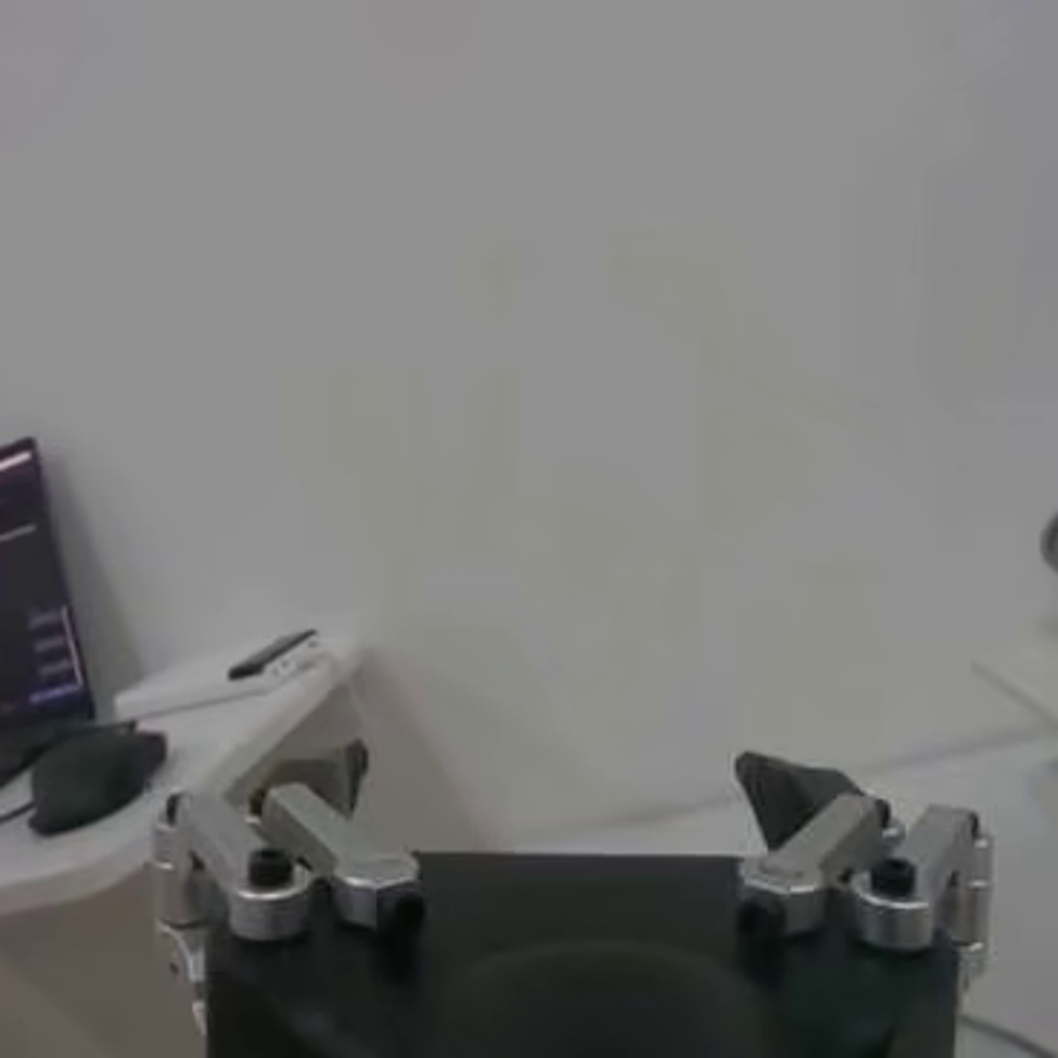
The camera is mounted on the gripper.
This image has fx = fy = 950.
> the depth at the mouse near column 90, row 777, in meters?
approx. 0.554 m
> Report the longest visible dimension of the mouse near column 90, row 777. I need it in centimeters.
approx. 8.1 cm
